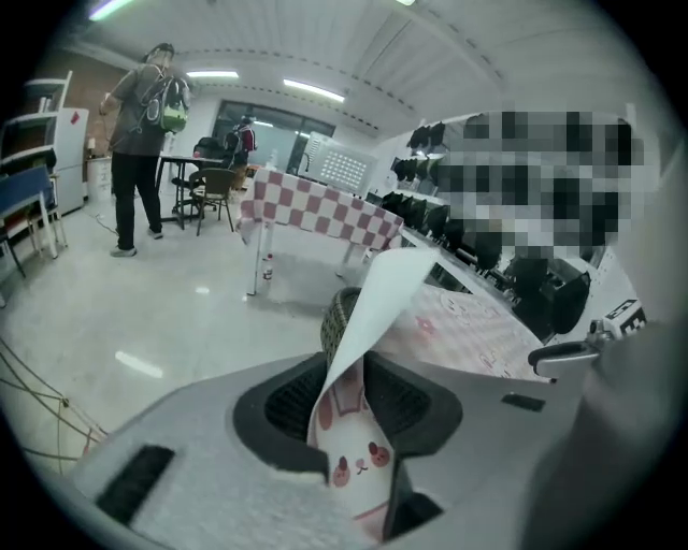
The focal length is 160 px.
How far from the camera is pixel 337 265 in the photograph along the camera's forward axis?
1.841m

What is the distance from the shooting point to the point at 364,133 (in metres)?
3.885

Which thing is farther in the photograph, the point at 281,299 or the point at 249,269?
the point at 281,299

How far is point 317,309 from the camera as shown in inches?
43.96

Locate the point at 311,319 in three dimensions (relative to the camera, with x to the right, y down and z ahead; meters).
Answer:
(-0.211, 0.297, 1.013)

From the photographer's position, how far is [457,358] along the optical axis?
0.563ft

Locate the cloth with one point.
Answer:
[354,430]

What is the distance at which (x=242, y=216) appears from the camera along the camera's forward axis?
64.5cm

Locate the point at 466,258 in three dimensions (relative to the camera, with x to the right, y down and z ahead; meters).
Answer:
(1.479, -0.186, 1.693)

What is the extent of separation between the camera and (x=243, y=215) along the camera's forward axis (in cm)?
64.7

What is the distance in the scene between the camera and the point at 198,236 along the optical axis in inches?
50.99

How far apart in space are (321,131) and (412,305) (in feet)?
17.982

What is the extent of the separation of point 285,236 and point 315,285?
102.9 cm

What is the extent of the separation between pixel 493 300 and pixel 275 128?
5685 mm

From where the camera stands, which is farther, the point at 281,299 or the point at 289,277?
the point at 289,277

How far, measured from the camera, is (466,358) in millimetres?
177

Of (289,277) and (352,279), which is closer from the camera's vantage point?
(289,277)

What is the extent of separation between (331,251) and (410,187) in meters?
1.225
